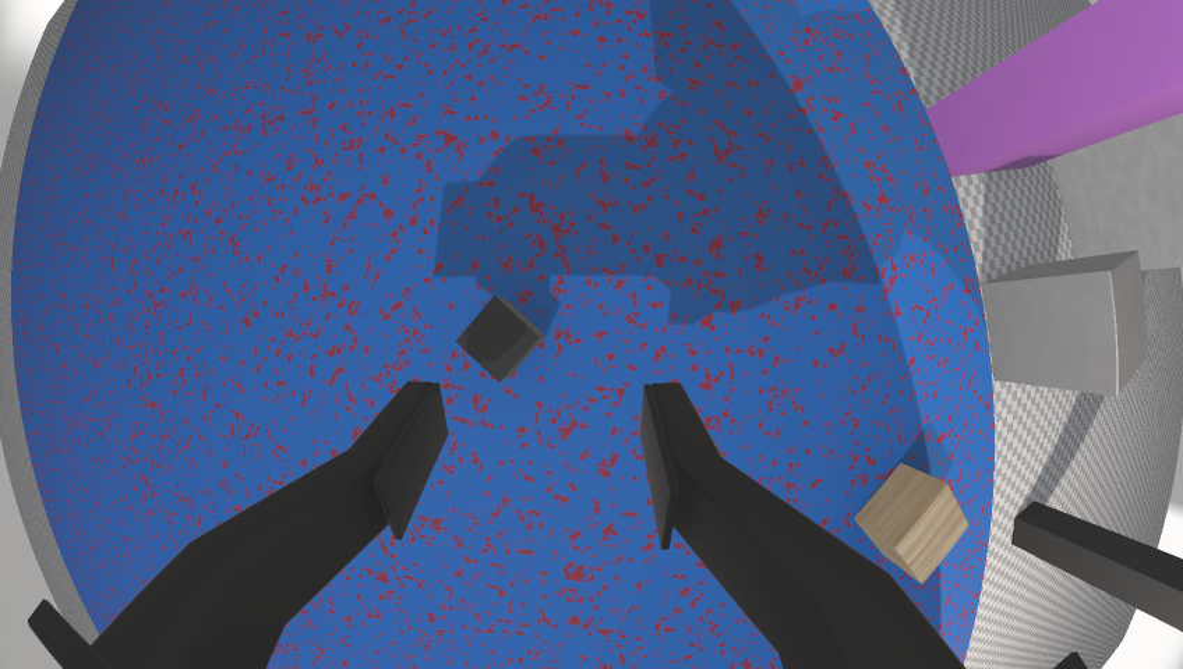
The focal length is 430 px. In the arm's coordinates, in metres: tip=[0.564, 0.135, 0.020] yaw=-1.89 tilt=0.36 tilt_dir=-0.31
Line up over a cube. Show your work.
Cube: at (500, 339)
Where the gripper would land: (555, 384)
Error right in the picture ≈ -0.015 m
Error up in the picture ≈ 0.015 m
Picture right, in the arm's axes = (cos(yaw), sin(yaw)) = (cos(-1.89), sin(-1.89)) = (-0.314, -0.949)
Picture up, in the arm's axes = (-sin(yaw), cos(yaw)) = (0.949, -0.314)
Move = error right · picture right + error up · picture up = -0.015 · (-0.314, -0.949) + 0.015 · (0.949, -0.314) = (0.019, 0.010) m
Goal = tip + move = (0.564, 0.135) + (0.019, 0.010) = (0.583, 0.145) m
Distance to move = √(0.019² + 0.010²) = 0.021 m
Lined up before the move (within 0.02 m)? 0.021 ≥ 0.02, so no
